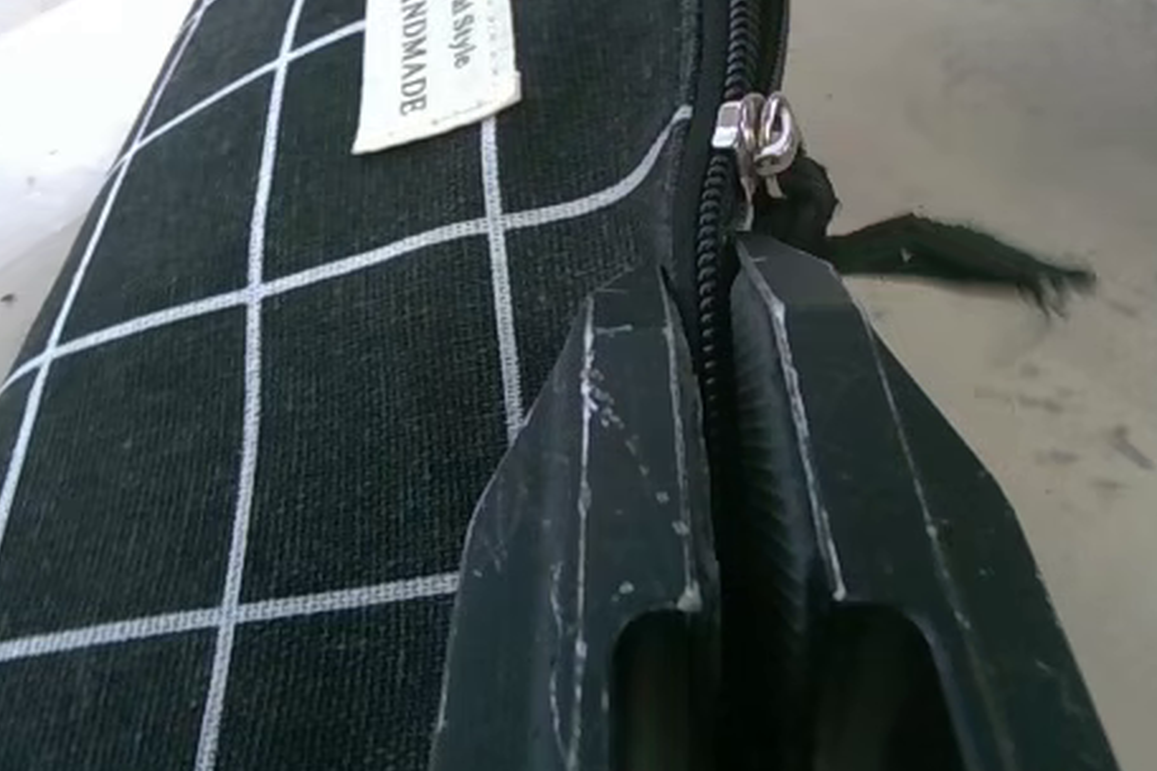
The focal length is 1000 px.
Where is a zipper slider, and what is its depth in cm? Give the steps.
Position in the image: (757, 128)
Opposite edges: (739, 99), (780, 197)
Size in pixels = sqrt((780 - 739)**2 + (197 - 99)**2) = 106 px
Real size ~ 1.1 cm
Distance from the camera = focal length * real size / size in pixels = 1000 * 1.1 / 106 = 10.4 cm
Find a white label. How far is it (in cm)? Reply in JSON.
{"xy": [437, 72], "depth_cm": 13.3}
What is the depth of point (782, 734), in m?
0.064
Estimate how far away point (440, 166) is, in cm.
12.5
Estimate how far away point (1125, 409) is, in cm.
15.8
